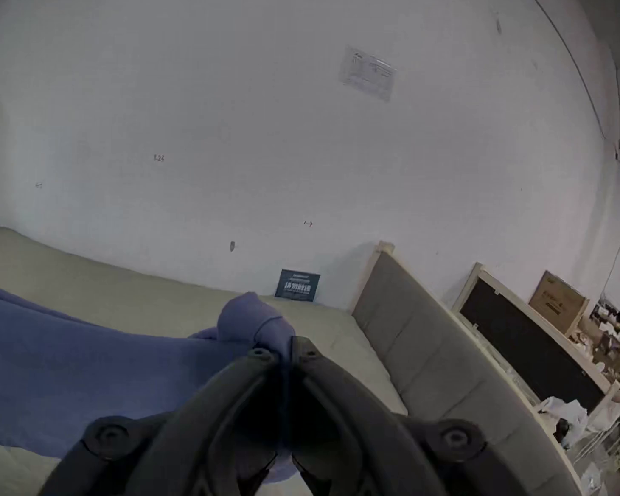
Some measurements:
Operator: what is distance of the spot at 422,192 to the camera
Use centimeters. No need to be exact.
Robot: 100 cm
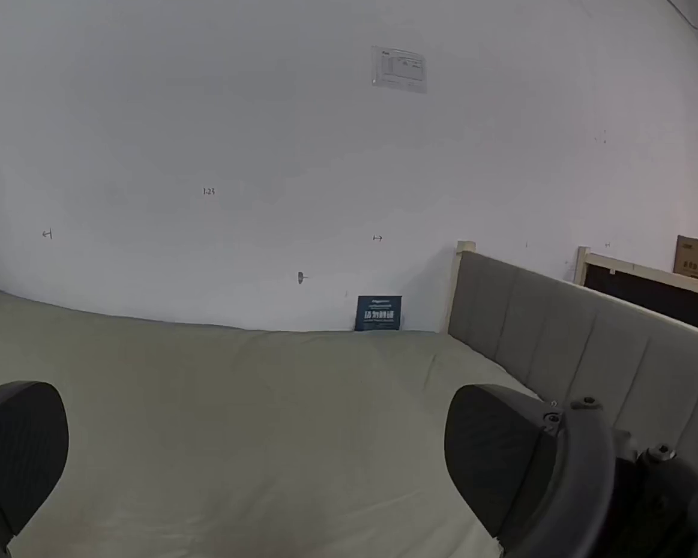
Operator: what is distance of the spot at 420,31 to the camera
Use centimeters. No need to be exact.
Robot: 109 cm
